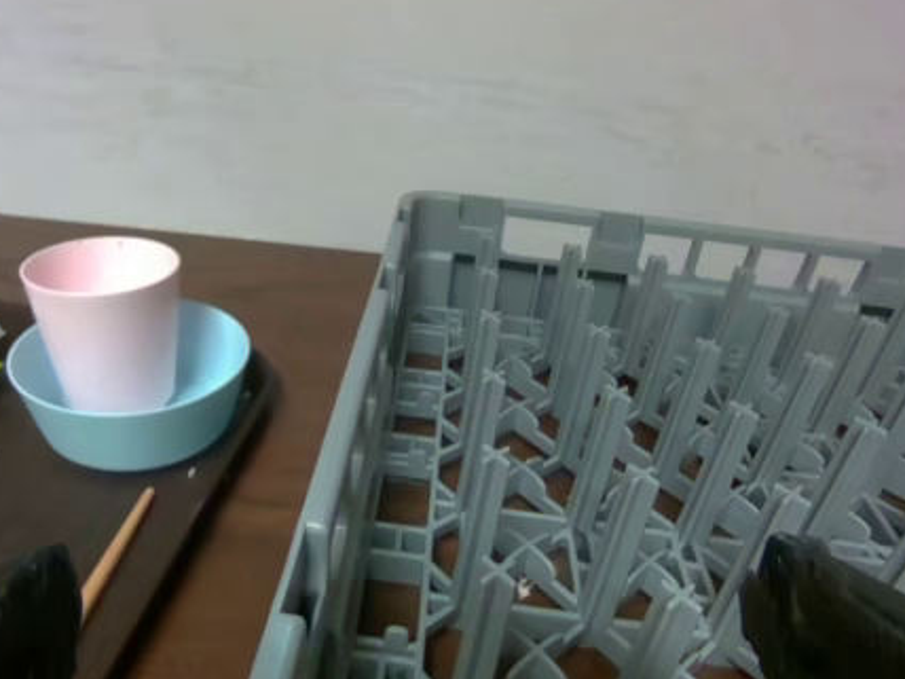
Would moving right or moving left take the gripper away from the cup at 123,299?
right

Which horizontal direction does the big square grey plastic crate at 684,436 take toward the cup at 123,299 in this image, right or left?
left

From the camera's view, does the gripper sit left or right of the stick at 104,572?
right

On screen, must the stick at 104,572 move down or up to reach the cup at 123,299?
up

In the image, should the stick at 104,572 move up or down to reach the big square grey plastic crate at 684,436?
up

